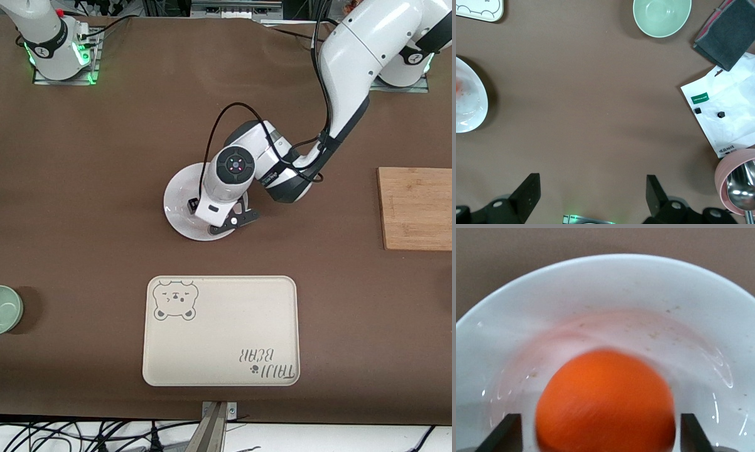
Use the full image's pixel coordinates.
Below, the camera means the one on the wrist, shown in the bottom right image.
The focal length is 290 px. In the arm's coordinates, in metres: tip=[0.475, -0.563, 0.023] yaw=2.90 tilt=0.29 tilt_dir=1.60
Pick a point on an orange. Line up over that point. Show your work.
Orange: at (603, 410)
Going straight down, the gripper lands at: (601, 421)
Gap right in the image ≈ 0.002 m
Gap up in the image ≈ 0.030 m
Image right, in the arm's axes = (cos(yaw), sin(yaw)) = (cos(2.90), sin(2.90)) = (-0.971, 0.239)
Image up, in the arm's axes = (-sin(yaw), cos(yaw)) = (-0.239, -0.971)
Move = gap right × image right + gap up × image up = 0.002 × (-0.971, 0.239) + 0.030 × (-0.239, -0.971) = (-0.009, -0.029) m
Target = tip + move = (0.475, -0.563) + (-0.009, -0.029) = (0.466, -0.592) m
Length of the move = √((-0.009)² + (-0.029)²) = 0.030 m
Already lined up (within 0.02 m)? 0.030 ≥ 0.02, so no
